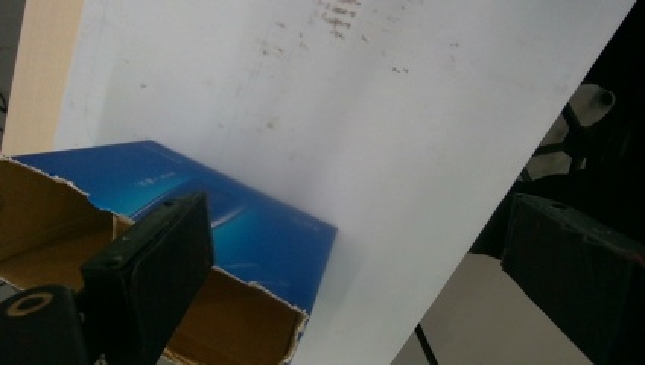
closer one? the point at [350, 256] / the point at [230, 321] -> point at [230, 321]
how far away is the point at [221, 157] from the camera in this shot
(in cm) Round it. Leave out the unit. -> 38
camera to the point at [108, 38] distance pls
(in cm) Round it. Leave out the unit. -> 37
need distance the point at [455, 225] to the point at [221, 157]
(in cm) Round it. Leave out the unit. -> 27
